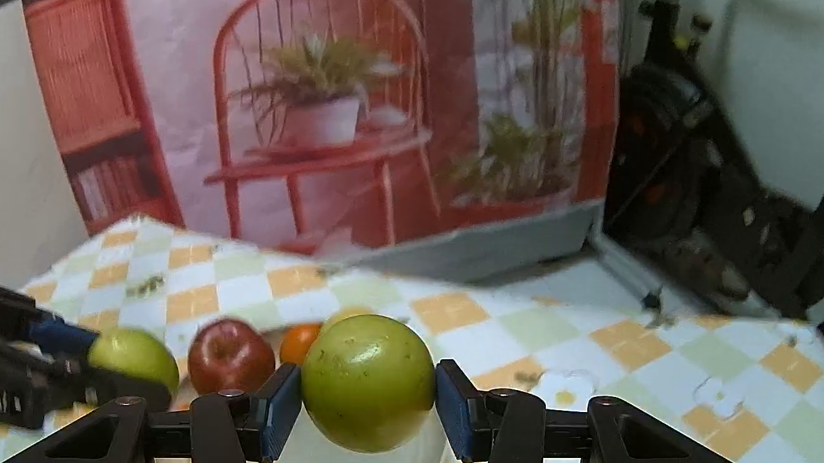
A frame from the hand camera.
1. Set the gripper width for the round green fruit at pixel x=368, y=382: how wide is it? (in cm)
That'd be about 3.8cm.
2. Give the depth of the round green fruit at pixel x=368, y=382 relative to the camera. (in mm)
Roughly 124mm.
